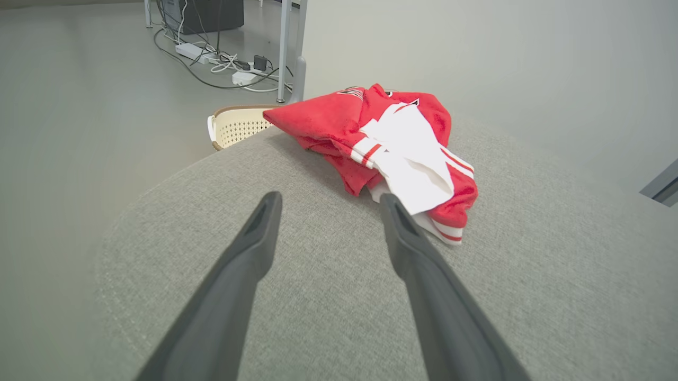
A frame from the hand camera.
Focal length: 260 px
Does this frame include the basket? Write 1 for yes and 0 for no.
1
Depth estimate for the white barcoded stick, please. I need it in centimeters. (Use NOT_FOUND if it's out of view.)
NOT_FOUND
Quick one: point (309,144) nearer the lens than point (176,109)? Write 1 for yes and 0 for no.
1
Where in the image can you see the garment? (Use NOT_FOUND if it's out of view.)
(392,148)
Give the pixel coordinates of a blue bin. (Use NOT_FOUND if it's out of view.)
NOT_FOUND
